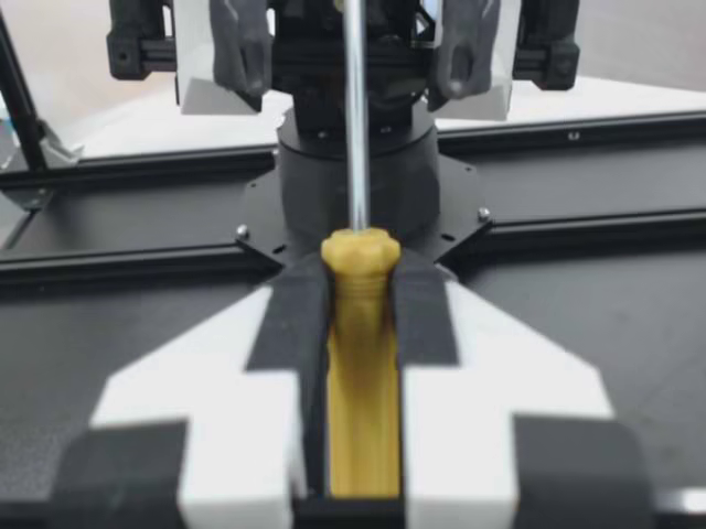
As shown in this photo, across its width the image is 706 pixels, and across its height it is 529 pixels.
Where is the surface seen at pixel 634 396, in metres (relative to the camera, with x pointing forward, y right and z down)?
(0.432, 0.175, 0.075)

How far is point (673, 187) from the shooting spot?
63.2 cm

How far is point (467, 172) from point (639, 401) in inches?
10.43

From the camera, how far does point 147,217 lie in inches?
25.49

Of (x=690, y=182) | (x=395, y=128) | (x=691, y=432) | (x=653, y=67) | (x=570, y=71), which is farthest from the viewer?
(x=653, y=67)

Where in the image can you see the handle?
(359, 365)

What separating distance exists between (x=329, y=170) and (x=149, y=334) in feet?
0.580

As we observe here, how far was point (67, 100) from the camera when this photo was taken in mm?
707

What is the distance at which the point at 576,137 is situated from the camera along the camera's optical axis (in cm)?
71.0

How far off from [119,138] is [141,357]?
1.106ft

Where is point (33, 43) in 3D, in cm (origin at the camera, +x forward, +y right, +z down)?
(66.3, -29.9, -21.9)

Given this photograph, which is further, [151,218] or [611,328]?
[151,218]

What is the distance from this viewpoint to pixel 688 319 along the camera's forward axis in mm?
486

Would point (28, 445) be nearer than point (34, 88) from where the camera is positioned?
Yes

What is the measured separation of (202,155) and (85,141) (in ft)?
0.445

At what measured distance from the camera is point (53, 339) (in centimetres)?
51.2

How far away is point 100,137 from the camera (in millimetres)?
740

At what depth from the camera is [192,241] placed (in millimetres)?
578
